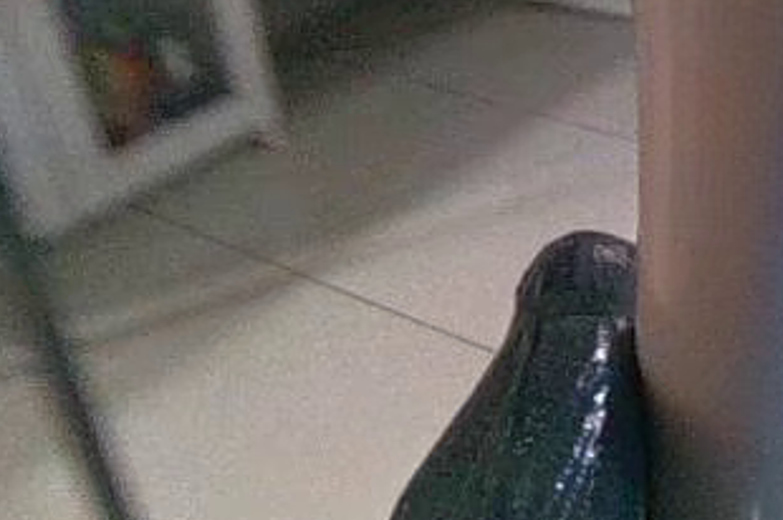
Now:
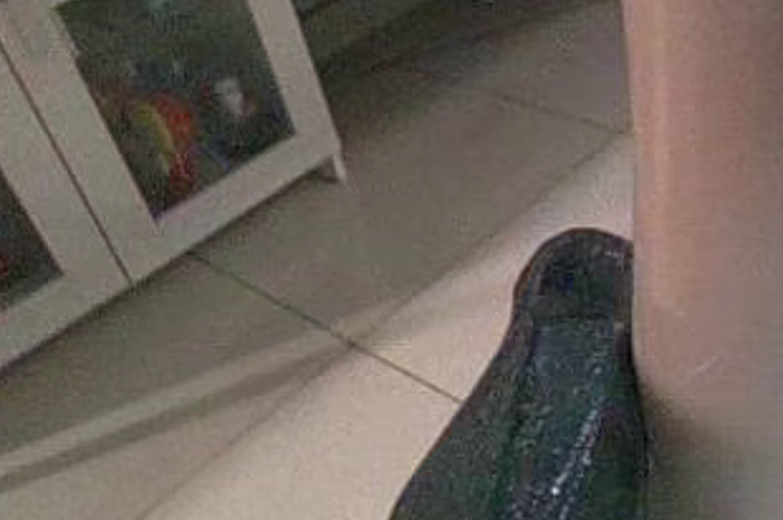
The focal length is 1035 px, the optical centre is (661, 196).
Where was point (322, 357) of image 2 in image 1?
[265, 282]
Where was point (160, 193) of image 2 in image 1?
[113, 129]
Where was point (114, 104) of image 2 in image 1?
[78, 46]
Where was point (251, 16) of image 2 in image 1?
out of view
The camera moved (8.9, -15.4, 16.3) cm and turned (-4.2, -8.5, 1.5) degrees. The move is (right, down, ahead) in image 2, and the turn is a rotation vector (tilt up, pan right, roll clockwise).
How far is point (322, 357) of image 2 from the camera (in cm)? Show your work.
Match in image 1: (265, 282)
Lens distortion: small
Without the rotation = (265, 282) rotated by (4.2, 8.5, -1.5) degrees = (435, 212)
Shift in y = 212 - 357 = -145 px
Pixels from centre = 212 - 196 = 16 px
Depth = (focal length * move down - pixels from centre * move ahead) / shift = (1035 * (-15.4) - 16 * 16.3) / (-145) = (-15939 - 260.8) / (-145) = -16199.8 / (-145) = 111.7 cm
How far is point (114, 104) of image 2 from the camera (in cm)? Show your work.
Match in image 1: (78, 46)
Lens distortion: small
Without the rotation = (78, 46) rotated by (4.2, 8.5, -1.5) degrees = (256, -7)
Shift in x = 256 - 114 = 142 px
Pixels from centre = 256 - 661 = -405 px
Depth = (focal length * move right - pixels from centre * move ahead) / shift = (1035 * 8.9 - (-405) * 16.3) / 142 = (9211.5 - (-6601.5)) / 142 = 15813 / 142 = 111.4 cm
